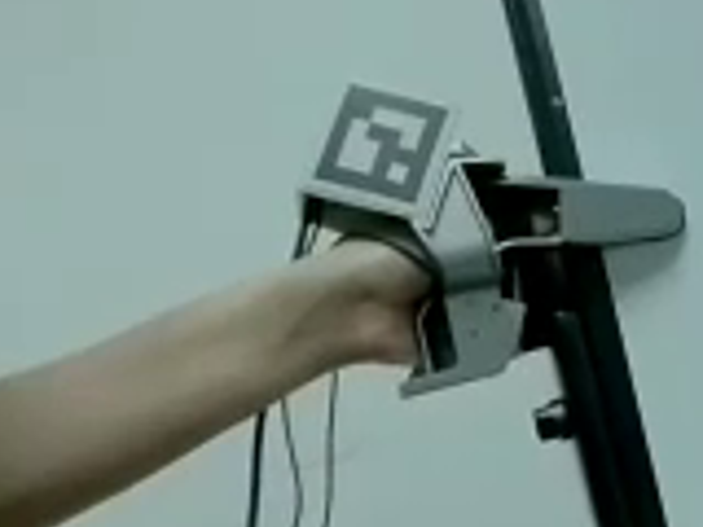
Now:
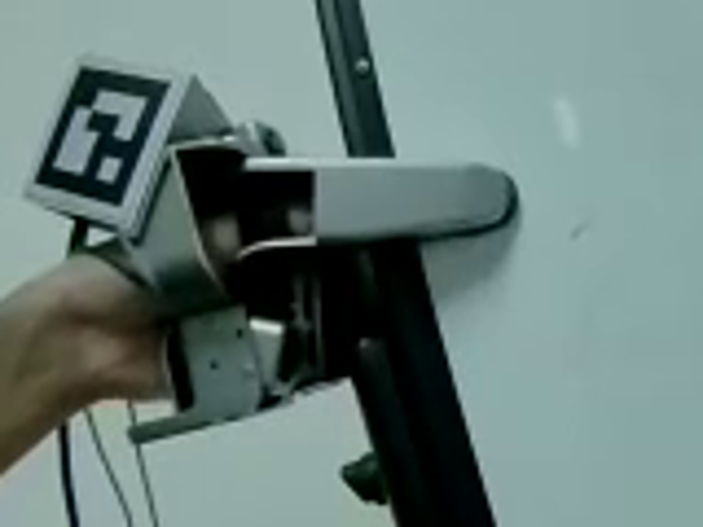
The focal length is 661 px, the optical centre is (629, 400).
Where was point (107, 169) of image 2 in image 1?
moved
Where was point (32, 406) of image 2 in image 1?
moved
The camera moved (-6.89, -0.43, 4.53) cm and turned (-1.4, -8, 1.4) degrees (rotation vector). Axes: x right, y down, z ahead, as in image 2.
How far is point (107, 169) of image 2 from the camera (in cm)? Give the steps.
In image 1: it moved, so can't triangulate
Estimated depth ≈ 21.1 cm
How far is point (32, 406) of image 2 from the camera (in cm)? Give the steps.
In image 1: it moved, so can't triangulate
Estimated depth ≈ 22.8 cm
